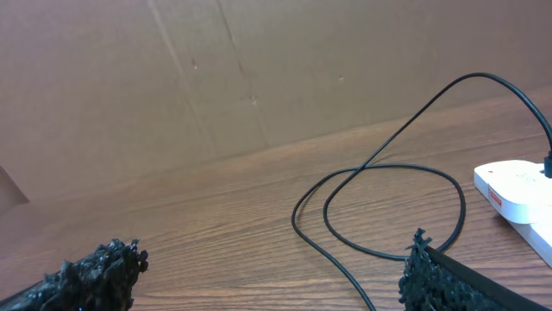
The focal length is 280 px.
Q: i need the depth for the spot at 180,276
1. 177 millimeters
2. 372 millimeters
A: 2. 372 millimeters
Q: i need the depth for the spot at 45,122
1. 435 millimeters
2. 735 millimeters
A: 2. 735 millimeters
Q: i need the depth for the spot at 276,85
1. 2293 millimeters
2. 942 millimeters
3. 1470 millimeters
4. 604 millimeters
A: 4. 604 millimeters
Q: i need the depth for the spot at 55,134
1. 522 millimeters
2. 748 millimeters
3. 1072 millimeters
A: 2. 748 millimeters
